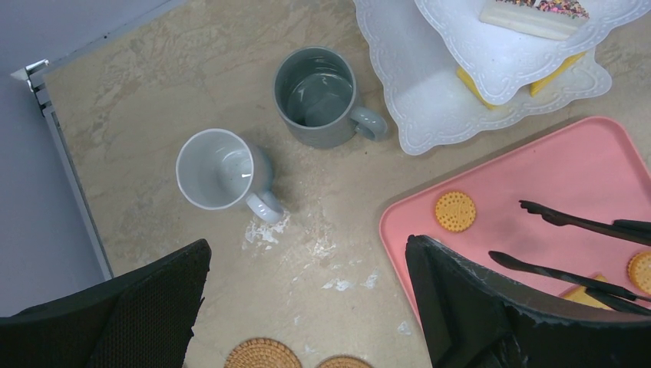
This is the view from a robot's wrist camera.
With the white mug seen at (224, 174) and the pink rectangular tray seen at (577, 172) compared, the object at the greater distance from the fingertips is the pink rectangular tray.
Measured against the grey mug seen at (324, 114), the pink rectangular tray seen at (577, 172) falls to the right in the image.
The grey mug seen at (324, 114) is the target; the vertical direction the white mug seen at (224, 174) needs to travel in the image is up.
